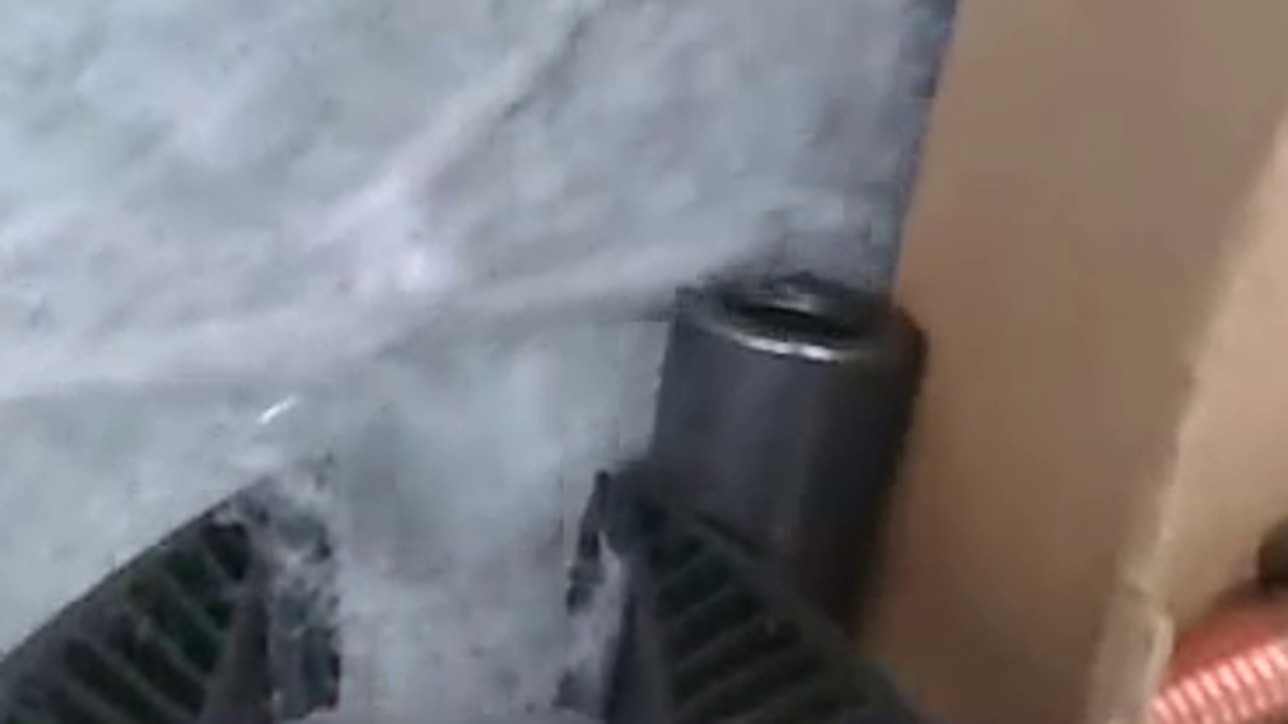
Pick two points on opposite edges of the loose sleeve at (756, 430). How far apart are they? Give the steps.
Real size ≈ 2.0 cm
Edge pixels: (660, 406), (898, 467)
Apparent size = √((898 - 660)² + (467 - 406)²) = 246 px
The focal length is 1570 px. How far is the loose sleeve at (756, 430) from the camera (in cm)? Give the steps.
Depth = focal length × real size / apparent size = 1570 × 2.0 / 246 = 12.8 cm
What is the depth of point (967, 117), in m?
0.121
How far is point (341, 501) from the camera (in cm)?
12.8
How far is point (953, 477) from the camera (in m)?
0.123
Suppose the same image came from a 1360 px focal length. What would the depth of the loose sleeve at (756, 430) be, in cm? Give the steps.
Depth = focal length × real size / apparent size = 1360 × 2.0 / 246 = 11.1 cm
